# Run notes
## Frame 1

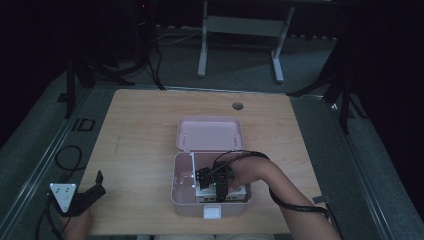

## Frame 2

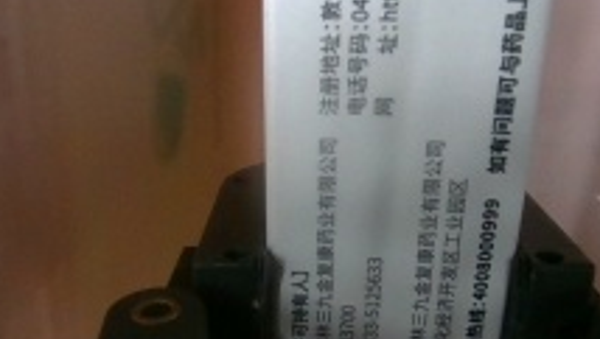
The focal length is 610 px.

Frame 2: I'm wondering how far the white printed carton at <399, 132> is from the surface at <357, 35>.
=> 1.2 cm.
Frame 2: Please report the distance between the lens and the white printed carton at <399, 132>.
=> 7.0 cm.
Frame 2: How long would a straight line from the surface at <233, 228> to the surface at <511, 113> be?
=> 4.0 cm.
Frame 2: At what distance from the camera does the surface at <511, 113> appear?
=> 6.9 cm.
